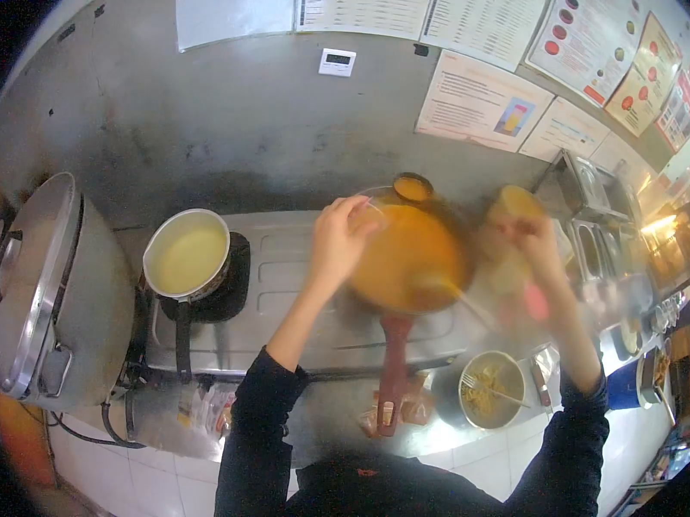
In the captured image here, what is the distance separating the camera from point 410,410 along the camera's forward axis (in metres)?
0.513

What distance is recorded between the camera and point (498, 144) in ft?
1.762

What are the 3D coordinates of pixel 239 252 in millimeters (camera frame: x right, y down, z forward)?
(-232, -14, 554)

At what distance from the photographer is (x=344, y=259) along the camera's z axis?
12.02 inches

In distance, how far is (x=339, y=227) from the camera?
308 mm

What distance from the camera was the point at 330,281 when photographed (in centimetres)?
30.4

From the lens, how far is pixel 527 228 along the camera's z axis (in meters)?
0.291

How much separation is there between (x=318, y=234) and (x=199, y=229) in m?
0.373

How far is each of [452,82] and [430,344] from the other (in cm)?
54.8

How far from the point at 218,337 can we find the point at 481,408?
620mm

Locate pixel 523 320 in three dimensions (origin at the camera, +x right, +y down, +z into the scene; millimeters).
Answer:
(508, 178, 619)

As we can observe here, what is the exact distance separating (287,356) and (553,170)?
0.862 m

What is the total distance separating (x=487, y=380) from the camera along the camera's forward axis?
541mm

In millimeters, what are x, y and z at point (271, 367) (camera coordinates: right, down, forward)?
(-97, 140, 314)

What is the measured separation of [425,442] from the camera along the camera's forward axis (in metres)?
0.496

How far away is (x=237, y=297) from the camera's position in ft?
1.651
